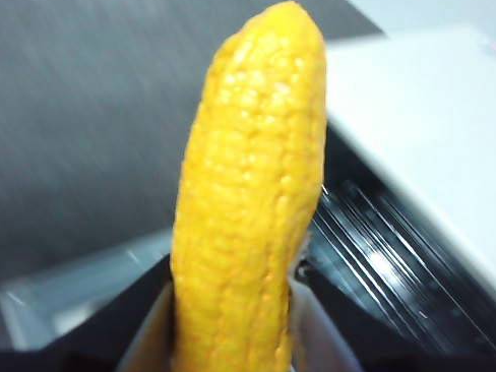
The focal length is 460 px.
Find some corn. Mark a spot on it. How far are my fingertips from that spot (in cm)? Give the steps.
Where the fingertips would meet: at (233, 266), depth: about 13.4 cm
Corn: at (251, 211), depth: about 10.2 cm
Forward = object depth - fingertip depth = 10.2 - 13.4 = -3.2 cm
Right of the fingertips: about 0.4 cm
Down from the fingertips: about -1.8 cm
Total distance = sqrt(forward^2 + right^2 + down^2) = sqrt((-3.2)^2 + 0.4^2 + (-1.8)^2) = 3.7 cm
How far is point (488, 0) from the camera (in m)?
0.61
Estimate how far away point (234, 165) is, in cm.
10.3
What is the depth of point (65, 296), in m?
0.29
